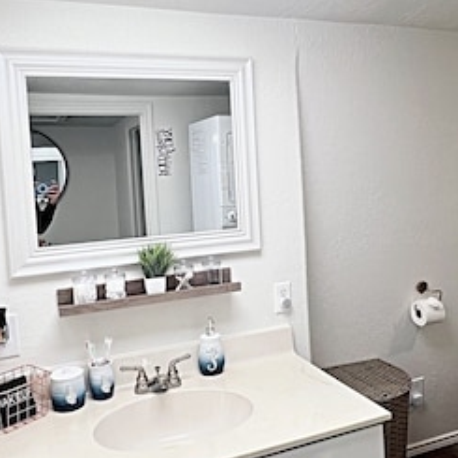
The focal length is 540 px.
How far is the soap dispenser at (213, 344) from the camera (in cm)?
186.4
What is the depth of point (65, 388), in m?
1.642
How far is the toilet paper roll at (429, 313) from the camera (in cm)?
241.7
